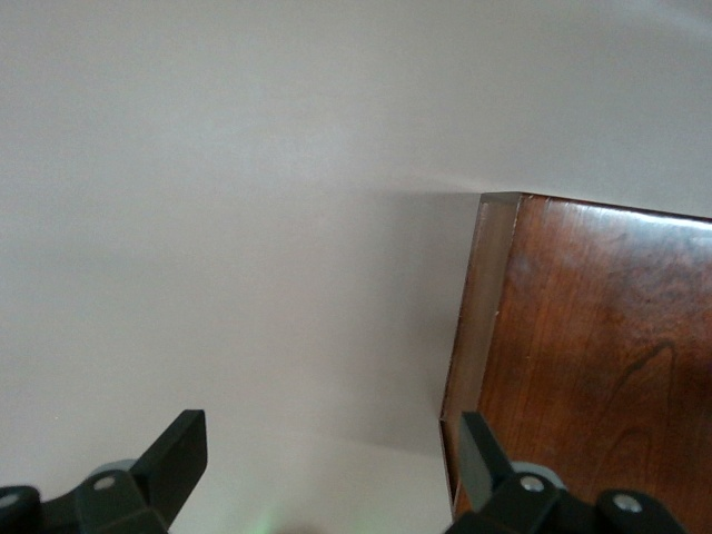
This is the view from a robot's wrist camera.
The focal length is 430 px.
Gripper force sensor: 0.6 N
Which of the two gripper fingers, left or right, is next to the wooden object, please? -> Right
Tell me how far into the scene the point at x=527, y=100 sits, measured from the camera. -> 56.5 cm
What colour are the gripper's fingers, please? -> Black
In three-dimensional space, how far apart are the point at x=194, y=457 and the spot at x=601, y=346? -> 38.1 cm
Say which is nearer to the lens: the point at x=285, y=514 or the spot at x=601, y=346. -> the spot at x=601, y=346
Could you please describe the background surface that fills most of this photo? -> It is a plain, smooth, pale surface with soft shadows on it.
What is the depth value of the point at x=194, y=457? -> 14.1 cm
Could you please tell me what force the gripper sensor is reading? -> The gripper force sensor is reading 0.6 N.
